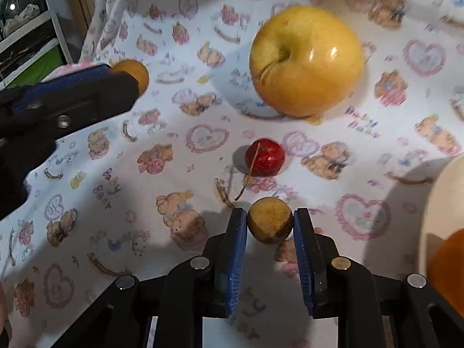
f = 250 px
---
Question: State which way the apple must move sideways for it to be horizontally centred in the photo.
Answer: Left

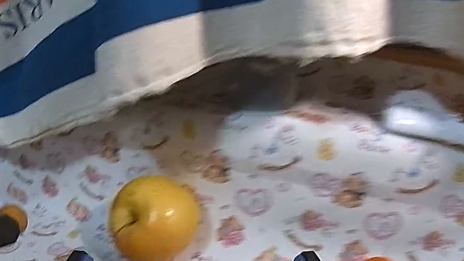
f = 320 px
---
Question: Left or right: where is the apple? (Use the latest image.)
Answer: Left

